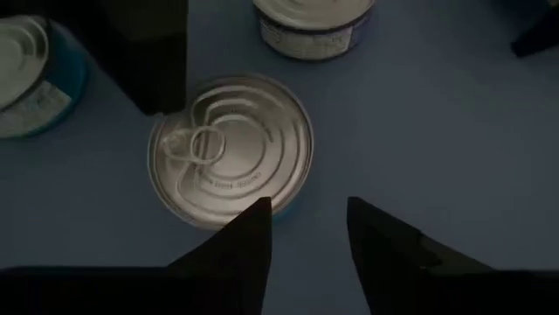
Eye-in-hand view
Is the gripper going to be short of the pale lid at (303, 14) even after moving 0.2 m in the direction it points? no
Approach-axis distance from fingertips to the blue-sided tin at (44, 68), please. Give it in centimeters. To be level with the blue-sided tin at (44, 68), the gripper must still advance 8.1 cm.
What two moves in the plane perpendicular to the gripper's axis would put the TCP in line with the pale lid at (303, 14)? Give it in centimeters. The alignment correction needed for the pale lid at (303, 14) in gripper coordinates is 0.3 cm right and 7.8 cm up.
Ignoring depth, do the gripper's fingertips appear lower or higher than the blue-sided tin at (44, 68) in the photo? The gripper's fingertips are lower in the photo.
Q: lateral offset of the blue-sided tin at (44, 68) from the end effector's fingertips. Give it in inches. I need to move sideways to line up with the blue-sided tin at (44, 68), and the move is 6.0 in left.
